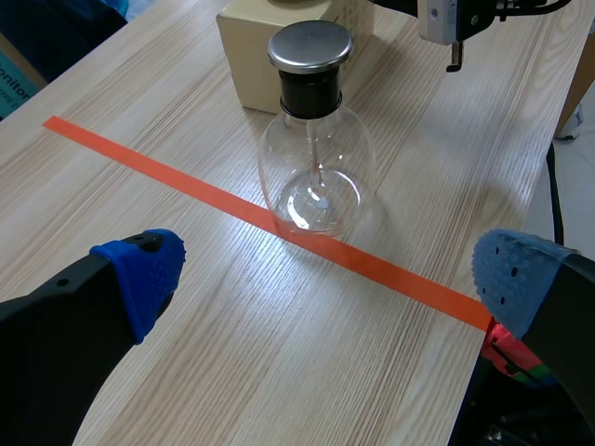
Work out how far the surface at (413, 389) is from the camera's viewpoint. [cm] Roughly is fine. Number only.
25
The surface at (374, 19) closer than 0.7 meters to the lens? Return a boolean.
True
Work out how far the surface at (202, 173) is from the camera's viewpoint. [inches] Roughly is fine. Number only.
15
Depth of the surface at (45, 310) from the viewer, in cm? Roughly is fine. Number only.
7
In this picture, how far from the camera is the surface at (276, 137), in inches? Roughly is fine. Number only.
11
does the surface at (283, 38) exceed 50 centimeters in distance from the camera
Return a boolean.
False
